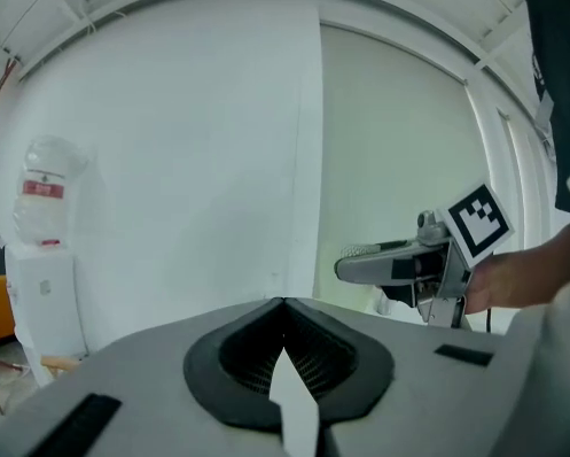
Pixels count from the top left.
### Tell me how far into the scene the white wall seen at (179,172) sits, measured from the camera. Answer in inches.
21.1 inches.

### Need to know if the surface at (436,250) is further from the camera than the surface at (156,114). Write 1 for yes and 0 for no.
0

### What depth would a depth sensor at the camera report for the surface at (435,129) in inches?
33.0 inches.

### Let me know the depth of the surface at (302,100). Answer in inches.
22.6 inches.

